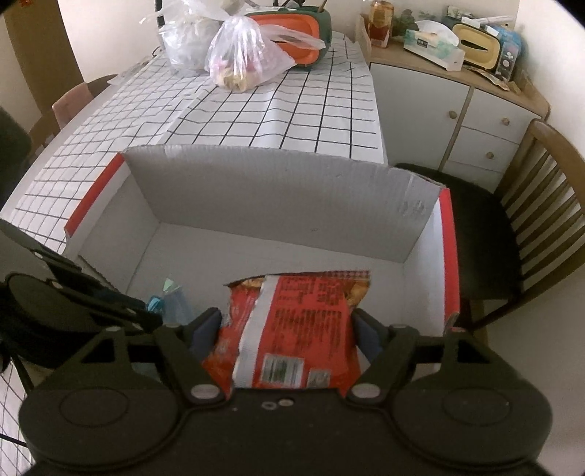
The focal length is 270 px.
From where this photo was taken, how far away is the spot at pixel (x=473, y=328), in cm? Number only. -> 76.9
For my depth test, please say which of the spot at pixel (x=463, y=308) and the spot at pixel (x=238, y=188) is the farther object. -> spot at pixel (x=463, y=308)
For my depth test, please say which of the spot at pixel (x=63, y=209) and the spot at pixel (x=152, y=49) is the farther object. -> spot at pixel (x=152, y=49)
Looking at this photo, is the spot at pixel (x=233, y=186) or the spot at pixel (x=192, y=41) farther from where the picture was taken? -> spot at pixel (x=192, y=41)
Could you work out the distance between the spot at pixel (x=463, y=308) and the spot at pixel (x=152, y=49), in cm? Number only. -> 158.7
